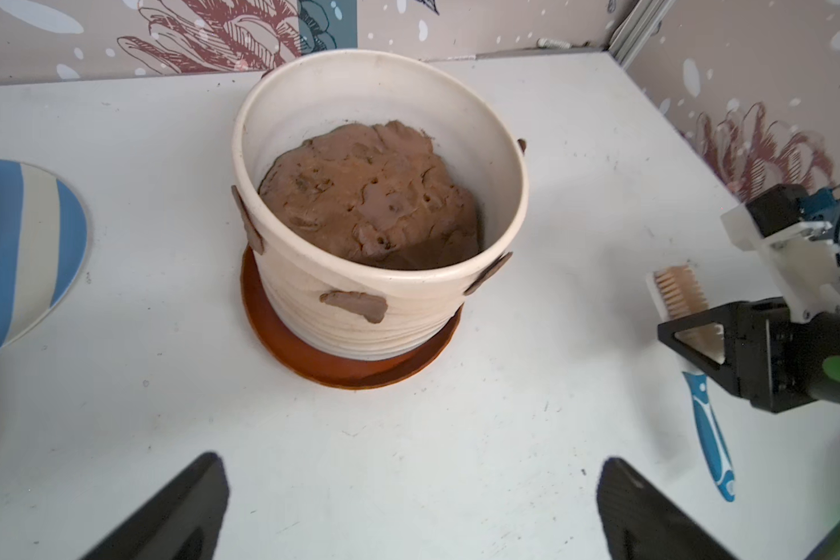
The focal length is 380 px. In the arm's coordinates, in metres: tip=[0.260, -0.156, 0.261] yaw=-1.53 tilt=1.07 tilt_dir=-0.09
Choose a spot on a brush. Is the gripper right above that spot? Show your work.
Brush: at (674, 286)
Where the gripper would land: (338, 509)
Error right in the image ≈ 0.294 m
Error up in the image ≈ 0.169 m
Image right, in the arm's axes = (cos(yaw), sin(yaw)) = (cos(-1.53), sin(-1.53)) = (0.041, -0.999)
Image up, in the arm's axes = (-sin(yaw), cos(yaw)) = (0.999, 0.041)
Move = error right × image right + error up × image up = 0.294 × (0.041, -0.999) + 0.169 × (0.999, 0.041) = (0.181, -0.287) m
Goal = tip + move = (0.260, -0.156) + (0.181, -0.287) = (0.441, -0.443) m
Distance to move = √(0.181² + (-0.287)²) = 0.339 m
Lined up (within 0.02 m)? 0.339 ≥ 0.02, so no
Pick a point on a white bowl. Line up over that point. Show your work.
White bowl: at (340, 86)
Where the gripper would land: (338, 509)
Error right in the image ≈ -0.040 m
Error up in the image ≈ 0.277 m
Image right, in the arm's axes = (cos(yaw), sin(yaw)) = (cos(-1.53), sin(-1.53)) = (0.041, -0.999)
Image up, in the arm's axes = (-sin(yaw), cos(yaw)) = (0.999, 0.041)
Move = error right × image right + error up × image up = -0.040 × (0.041, -0.999) + 0.277 × (0.999, 0.041) = (0.275, 0.051) m
Goal = tip + move = (0.260, -0.156) + (0.275, 0.051) = (0.535, -0.105) m
Distance to move = √(0.275² + 0.051²) = 0.280 m
Already lined up (within 0.02 m)? 0.280 ≥ 0.02, so no
